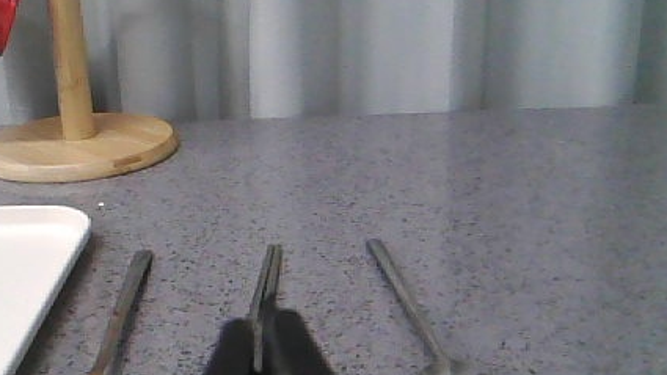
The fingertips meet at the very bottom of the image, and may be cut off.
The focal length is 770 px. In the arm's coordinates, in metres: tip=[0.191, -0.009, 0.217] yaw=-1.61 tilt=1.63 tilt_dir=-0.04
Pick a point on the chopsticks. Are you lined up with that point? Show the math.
Chopsticks: at (266, 275)
Spot straight below the gripper: below the picture
Offset right in the picture: about -0.005 m
Offset up in the picture: about 0.252 m
Picture right, in the arm's axes = (cos(yaw), sin(yaw)) = (cos(-1.61), sin(-1.61)) = (-0.039, -0.999)
Picture up, in the arm's axes = (-sin(yaw), cos(yaw)) = (0.999, -0.039)
Move = offset right * picture right + offset up * picture up = -0.005 * (-0.039, -0.999) + 0.252 * (0.999, -0.039) = (0.252, -0.005) m
Goal = tip + move = (0.191, -0.009) + (0.252, -0.005) = (0.443, -0.014) m
Distance to move = sqrt(0.252^2 + (-0.005)^2) = 0.252 m
Lined up (within 0.02 m)? 0.252 >= 0.02, so no
